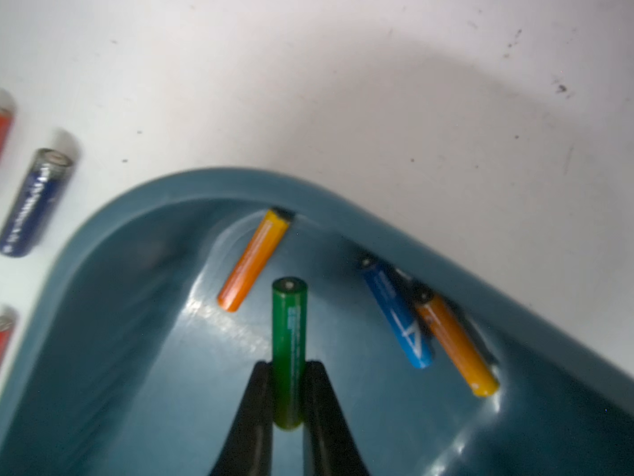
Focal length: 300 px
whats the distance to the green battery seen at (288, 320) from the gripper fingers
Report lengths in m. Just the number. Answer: 0.024
